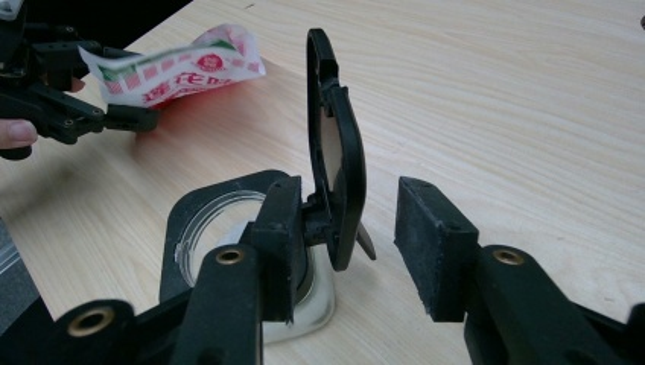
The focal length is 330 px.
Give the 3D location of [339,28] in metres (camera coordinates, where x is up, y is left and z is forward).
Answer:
(0.180, -0.021, 0.385)

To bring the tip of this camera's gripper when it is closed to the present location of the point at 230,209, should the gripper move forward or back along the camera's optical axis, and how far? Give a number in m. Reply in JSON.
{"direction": "forward", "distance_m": 0.082}

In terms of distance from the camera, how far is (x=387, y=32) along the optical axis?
1.188ft

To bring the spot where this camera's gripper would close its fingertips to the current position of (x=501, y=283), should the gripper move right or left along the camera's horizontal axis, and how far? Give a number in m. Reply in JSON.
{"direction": "right", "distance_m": 0.024}

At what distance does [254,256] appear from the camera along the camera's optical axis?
0.070 m

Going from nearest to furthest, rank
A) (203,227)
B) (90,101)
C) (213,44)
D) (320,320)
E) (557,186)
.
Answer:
1. (203,227)
2. (320,320)
3. (557,186)
4. (213,44)
5. (90,101)

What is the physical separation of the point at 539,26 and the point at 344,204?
359 millimetres

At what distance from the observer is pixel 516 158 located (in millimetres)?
248

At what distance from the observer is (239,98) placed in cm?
35.3

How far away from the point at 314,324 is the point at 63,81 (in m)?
0.298

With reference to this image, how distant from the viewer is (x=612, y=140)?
0.788 ft

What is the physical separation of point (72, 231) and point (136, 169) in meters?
0.078

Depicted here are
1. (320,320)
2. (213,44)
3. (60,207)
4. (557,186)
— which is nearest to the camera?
(320,320)

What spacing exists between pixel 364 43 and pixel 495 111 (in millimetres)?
160

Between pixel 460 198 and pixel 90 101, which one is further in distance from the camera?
pixel 90 101

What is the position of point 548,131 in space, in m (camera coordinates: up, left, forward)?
(0.039, -0.176, 0.255)

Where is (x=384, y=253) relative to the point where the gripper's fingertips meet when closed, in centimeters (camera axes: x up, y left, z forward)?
(-4.3, -3.4, 11.6)

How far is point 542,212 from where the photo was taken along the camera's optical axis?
222 millimetres

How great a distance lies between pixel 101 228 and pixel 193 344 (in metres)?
0.306

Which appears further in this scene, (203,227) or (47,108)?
(47,108)

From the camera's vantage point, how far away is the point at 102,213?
305 mm

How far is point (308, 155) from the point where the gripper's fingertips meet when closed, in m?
0.181

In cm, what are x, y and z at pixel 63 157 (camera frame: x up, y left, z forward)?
(2.7, 28.5, 36.1)

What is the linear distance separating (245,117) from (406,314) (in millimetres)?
235

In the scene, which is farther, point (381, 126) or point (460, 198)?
point (381, 126)

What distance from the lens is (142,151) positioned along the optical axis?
33.9 cm

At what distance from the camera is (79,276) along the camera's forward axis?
0.273 metres
